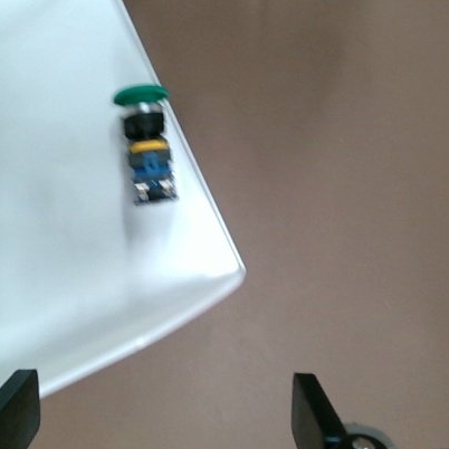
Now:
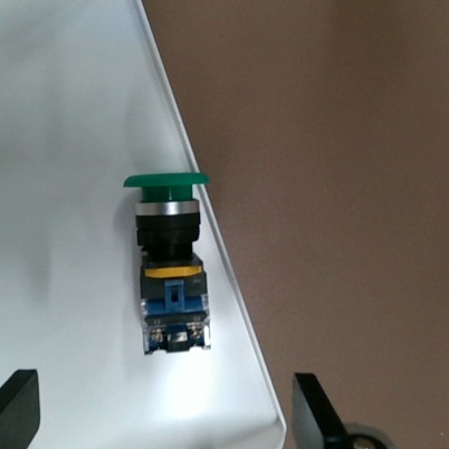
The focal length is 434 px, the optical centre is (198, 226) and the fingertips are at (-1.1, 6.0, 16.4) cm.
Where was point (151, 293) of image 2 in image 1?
[135, 163]
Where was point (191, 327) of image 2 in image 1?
[164, 186]
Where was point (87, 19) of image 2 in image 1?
[79, 0]
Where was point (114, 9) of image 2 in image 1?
out of view
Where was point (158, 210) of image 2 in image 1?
[135, 112]
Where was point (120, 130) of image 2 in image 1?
[108, 69]
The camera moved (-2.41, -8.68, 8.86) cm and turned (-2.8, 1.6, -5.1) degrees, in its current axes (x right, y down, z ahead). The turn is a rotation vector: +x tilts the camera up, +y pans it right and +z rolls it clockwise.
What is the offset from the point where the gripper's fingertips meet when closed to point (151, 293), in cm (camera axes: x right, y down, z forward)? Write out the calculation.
In image 1: (135, 163)
Lens distortion: small
Corrected for the turn = (135, 163) rotated by (2.8, -1.6, 5.1) degrees = (129, 135)
Parallax in y = 135 − 293 = -158 px
Pixels from centre = 135 − 226 = -91 px
Depth = (focal length × move down − pixels from centre × move ahead) ÷ parallax = (434 × (-8.68) − (-91) × 8.86) ÷ (-158) = (-3767.12 − (-806.26)) ÷ (-158) = -2960.86 ÷ (-158) = 18.7 cm
Right of the camera = (x − centre x) × depth ÷ focal length = (151 − 198) × 18.7 ÷ 434 = -2.0 cm
Down from the camera = (y − centre y) × depth ÷ focal length = (293 − 226) × 18.7 ÷ 434 = 2.9 cm
From the fingertips = (right, down, depth) − fingertips = (-2.0, 2.9, 18.7) − (-1.1, 6.0, 16.4) = (-0.9, -3.1, 2.3) cm
Between the fingers? no
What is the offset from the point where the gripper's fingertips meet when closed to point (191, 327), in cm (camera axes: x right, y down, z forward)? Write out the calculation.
In image 1: (164, 186)
Lens distortion: small
Corrected for the turn = (164, 186) rotated by (2.8, -1.6, 5.1) degrees = (156, 161)
Parallax in y = 161 − 327 = -166 px
Pixels from centre = 161 − 226 = -65 px
Depth = (focal length × move down − pixels from centre × move ahead) ÷ parallax = (434 × (-8.68) − (-65) × 8.86) ÷ (-166) = (-3767.12 − (-575.9)) ÷ (-166) = -3191.22 ÷ (-166) = 19.2 cm
Right of the camera = (x − centre x) × depth ÷ focal length = (191 − 198) × 19.2 ÷ 434 = -0.3 cm
Down from the camera = (y − centre y) × depth ÷ focal length = (327 − 226) × 19.2 ÷ 434 = 4.5 cm
From the fingertips = (right, down, depth) − fingertips = (-0.3, 4.5, 19.2) − (-1.1, 6.0, 16.4) = (0.8, -1.5, 2.8) cm
Between the fingers? no
